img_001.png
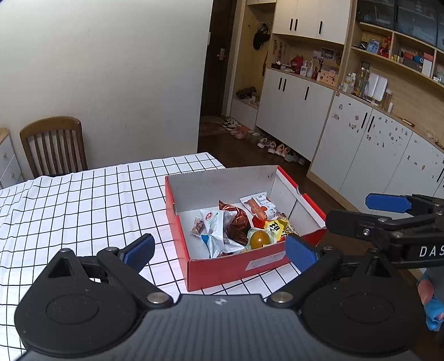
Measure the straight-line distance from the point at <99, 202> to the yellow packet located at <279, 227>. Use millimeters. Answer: 431 millimeters
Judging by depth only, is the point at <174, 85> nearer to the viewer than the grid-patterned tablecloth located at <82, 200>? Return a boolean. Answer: False
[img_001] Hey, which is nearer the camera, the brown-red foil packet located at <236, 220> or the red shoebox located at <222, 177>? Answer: The brown-red foil packet
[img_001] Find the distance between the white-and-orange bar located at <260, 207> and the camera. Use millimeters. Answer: 492 millimeters
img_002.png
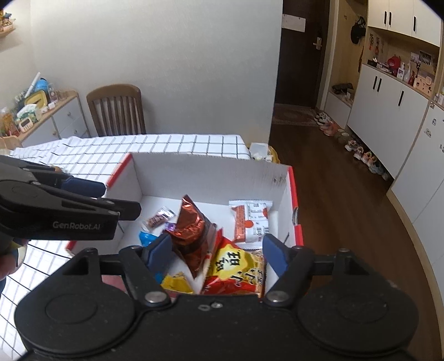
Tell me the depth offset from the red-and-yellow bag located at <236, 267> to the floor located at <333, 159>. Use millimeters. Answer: 1570 millimeters
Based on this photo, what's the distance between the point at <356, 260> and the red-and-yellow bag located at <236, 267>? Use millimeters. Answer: 177 millimeters
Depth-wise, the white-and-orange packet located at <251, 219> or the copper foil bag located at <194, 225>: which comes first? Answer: The copper foil bag
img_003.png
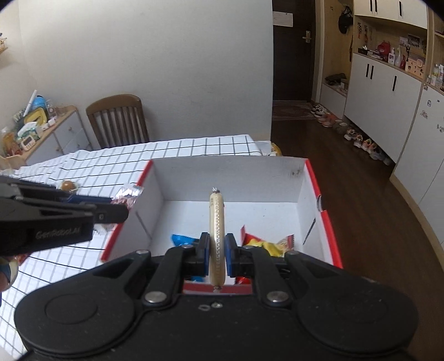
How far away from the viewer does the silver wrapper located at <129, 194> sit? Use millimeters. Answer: 197 millimeters
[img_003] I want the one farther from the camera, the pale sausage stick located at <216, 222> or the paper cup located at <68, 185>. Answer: The paper cup
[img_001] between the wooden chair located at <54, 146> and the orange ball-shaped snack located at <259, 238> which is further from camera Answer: The wooden chair
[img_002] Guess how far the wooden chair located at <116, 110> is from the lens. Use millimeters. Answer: 1140 millimeters
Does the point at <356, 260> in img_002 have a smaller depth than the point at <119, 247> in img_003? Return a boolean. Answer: True
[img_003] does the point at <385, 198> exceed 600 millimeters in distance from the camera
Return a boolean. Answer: True
